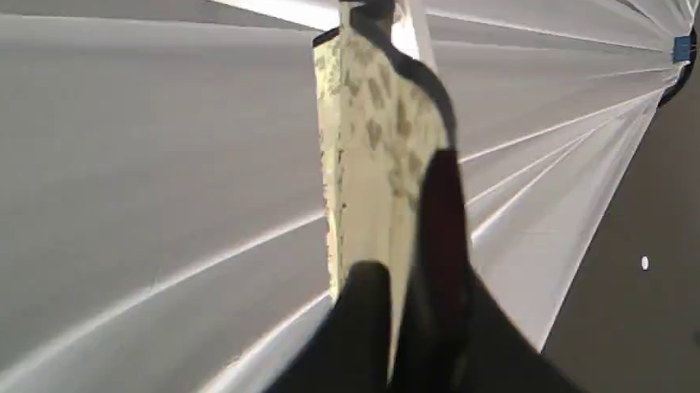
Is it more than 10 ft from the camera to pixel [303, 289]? no
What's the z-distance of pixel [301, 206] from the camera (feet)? 4.8 ft
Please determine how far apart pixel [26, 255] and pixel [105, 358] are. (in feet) 1.0 ft
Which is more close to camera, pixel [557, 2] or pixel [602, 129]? pixel [557, 2]
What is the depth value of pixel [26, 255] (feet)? 4.6 ft
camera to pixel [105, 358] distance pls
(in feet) 5.3 ft
